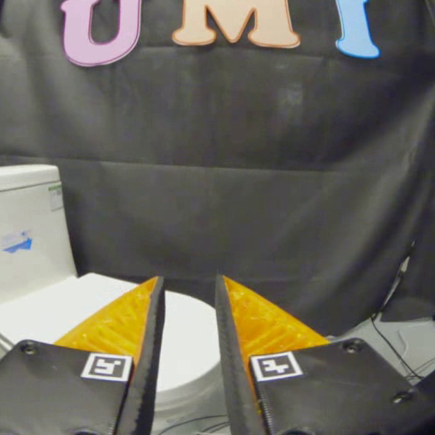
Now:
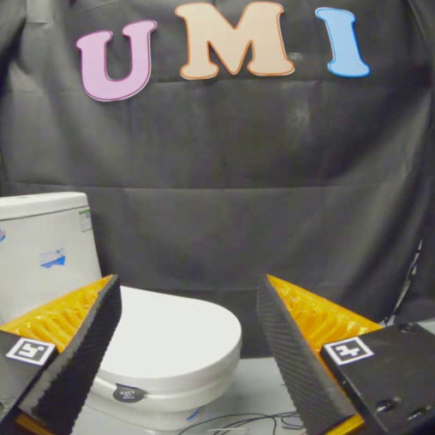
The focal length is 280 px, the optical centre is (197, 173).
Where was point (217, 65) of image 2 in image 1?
[214, 31]
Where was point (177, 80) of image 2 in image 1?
[168, 45]
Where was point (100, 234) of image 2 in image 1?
[73, 214]
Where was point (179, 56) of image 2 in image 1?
[172, 20]
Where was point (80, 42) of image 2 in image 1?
[65, 4]
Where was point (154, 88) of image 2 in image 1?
[142, 53]
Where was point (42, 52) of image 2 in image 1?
[24, 15]
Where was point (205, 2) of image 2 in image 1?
out of view
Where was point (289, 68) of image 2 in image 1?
[293, 40]
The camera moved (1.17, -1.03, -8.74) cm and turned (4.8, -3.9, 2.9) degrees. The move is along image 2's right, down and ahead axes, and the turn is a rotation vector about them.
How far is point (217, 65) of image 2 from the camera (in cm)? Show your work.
Same point in image 1: (214, 31)
Lens distortion: too large to triangulate
Depth: about 76.0 cm
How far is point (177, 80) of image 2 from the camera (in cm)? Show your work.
Same point in image 1: (168, 45)
Lens distortion: too large to triangulate
Depth: about 78.8 cm
